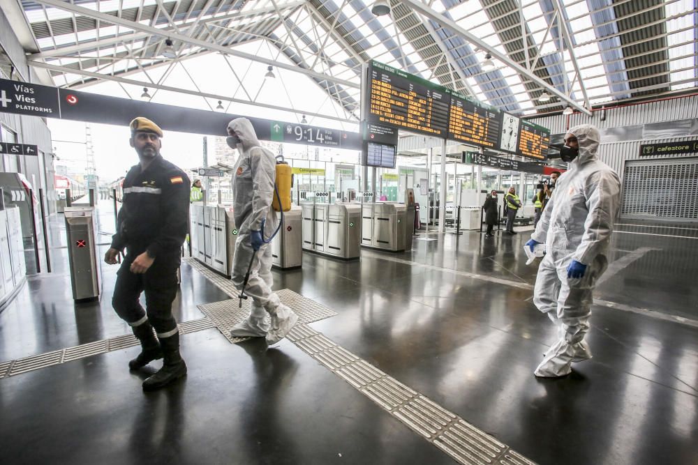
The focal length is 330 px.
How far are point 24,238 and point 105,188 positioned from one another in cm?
2076

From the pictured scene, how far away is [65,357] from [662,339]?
5243 mm

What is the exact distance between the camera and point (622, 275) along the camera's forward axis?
5715 mm

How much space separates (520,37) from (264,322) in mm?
14450

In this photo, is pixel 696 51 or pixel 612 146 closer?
pixel 696 51

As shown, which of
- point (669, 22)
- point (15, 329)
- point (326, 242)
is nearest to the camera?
point (15, 329)

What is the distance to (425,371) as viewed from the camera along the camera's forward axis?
8.05 ft

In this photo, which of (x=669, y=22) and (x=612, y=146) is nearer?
(x=669, y=22)

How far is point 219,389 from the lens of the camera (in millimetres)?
2189

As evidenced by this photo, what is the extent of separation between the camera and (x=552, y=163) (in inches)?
669

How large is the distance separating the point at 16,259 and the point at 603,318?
23.7 feet

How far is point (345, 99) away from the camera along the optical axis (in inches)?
853

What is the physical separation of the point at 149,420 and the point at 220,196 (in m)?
5.84

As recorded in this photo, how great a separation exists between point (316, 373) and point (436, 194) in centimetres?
1315

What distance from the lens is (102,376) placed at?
232cm

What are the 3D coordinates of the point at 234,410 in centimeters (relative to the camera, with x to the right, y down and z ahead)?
(-68, 107, 197)

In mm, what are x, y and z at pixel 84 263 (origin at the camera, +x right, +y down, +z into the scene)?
(-3098, 359, 3842)

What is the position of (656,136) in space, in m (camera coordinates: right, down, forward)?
(13.72, -4.27, 14.66)

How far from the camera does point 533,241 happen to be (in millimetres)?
2951

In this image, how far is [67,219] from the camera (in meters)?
3.71

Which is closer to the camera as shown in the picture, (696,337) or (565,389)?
(565,389)

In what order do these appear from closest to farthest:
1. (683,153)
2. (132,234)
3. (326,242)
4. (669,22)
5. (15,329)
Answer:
(132,234), (15,329), (326,242), (669,22), (683,153)

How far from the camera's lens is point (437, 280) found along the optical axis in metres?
5.16
